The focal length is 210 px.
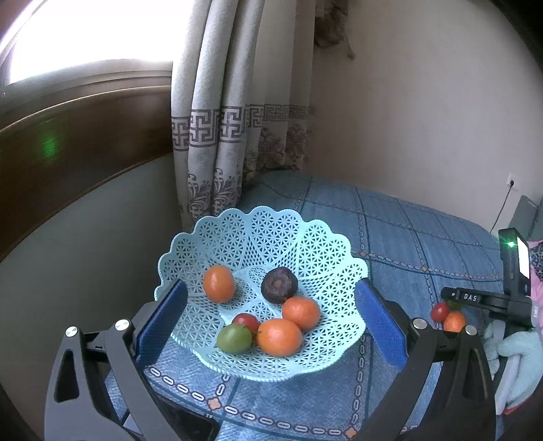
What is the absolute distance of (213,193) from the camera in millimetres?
297

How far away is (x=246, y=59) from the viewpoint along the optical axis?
0.201 meters

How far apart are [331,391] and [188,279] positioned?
0.623 ft

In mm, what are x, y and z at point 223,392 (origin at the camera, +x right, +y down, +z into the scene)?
(-40, 149, 136)

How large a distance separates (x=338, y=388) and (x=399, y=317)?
0.141 metres

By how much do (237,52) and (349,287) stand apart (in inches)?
12.26

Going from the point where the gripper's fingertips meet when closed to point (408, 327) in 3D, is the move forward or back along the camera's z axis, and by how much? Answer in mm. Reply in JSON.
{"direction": "back", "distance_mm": 69}

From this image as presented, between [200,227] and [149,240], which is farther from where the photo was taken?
[149,240]

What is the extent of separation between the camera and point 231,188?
299 mm

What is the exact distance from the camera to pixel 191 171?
259 millimetres

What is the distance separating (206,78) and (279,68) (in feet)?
1.120

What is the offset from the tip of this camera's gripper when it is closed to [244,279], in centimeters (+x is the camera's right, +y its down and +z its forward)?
(-3.0, 3.4, 11.8)

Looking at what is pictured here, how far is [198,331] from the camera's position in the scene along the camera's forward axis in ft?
0.542

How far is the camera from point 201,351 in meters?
0.133

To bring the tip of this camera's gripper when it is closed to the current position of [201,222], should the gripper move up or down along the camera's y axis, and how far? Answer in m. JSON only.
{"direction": "up", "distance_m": 0.035}

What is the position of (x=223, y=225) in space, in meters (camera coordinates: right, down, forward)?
(-0.060, 0.003, 0.269)

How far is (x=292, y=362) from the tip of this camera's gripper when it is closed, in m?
0.085

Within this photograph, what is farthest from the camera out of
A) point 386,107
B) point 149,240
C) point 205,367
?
point 386,107

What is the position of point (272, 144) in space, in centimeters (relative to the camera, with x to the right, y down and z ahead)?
(0.9, -22.4, 57.1)

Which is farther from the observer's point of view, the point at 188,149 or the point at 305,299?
the point at 188,149

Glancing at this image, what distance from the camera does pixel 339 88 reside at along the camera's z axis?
0.885m

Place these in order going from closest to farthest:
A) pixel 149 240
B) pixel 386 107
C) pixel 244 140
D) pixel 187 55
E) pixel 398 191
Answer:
pixel 187 55 < pixel 149 240 < pixel 244 140 < pixel 386 107 < pixel 398 191

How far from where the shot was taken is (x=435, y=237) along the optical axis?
36.1 cm

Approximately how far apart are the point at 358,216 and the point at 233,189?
24.7 cm

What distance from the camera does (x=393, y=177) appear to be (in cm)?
102.7

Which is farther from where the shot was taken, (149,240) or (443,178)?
(443,178)

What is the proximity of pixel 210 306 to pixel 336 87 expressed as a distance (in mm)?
1127
